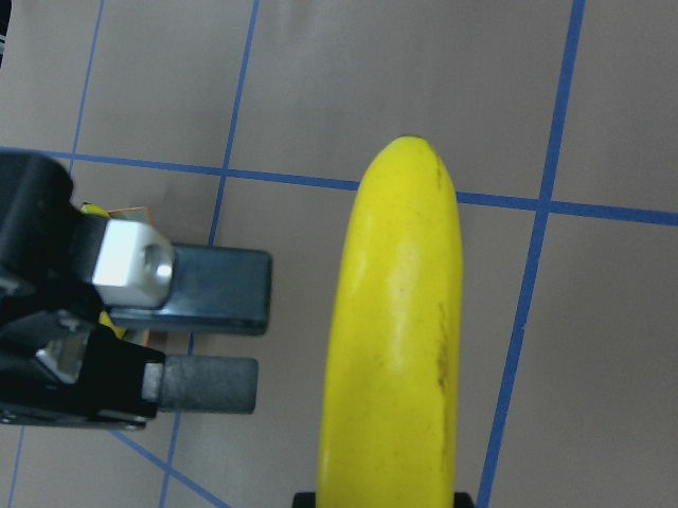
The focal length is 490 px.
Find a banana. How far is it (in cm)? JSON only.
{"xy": [389, 406], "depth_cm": 12.4}
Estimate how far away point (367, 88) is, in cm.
52.6
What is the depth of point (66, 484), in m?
0.79
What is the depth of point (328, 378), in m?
0.14
